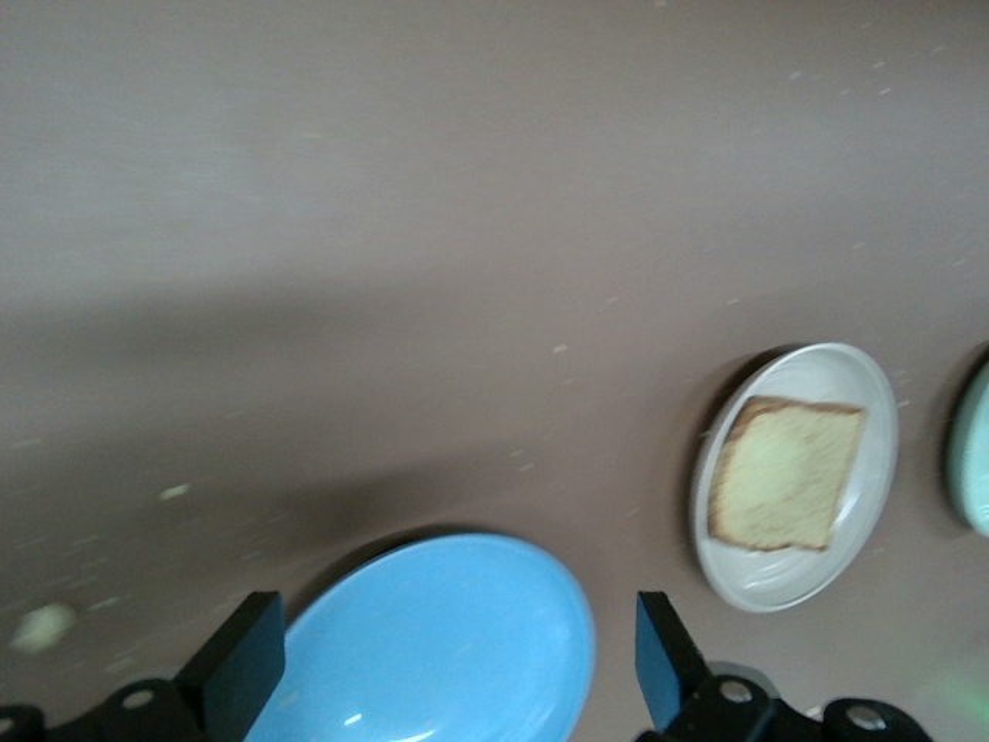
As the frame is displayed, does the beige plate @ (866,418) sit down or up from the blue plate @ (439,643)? Up.
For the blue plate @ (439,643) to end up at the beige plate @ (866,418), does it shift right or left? Right.
